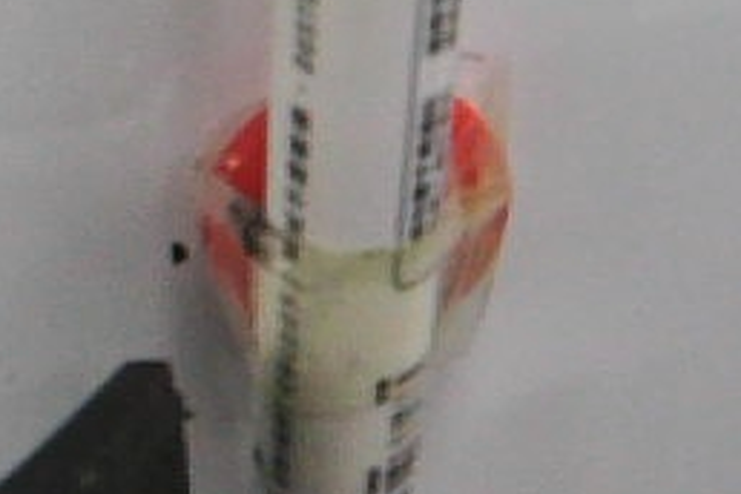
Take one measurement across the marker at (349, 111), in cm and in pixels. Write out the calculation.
True span ≈ 1.5 cm
Edge pixels: (271, 108), (449, 116)
Span in the image = √((449 − 271)² + (116 − 108)²) = 178 px
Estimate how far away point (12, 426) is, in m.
0.141
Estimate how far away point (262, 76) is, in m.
0.133
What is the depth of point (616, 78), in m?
0.144
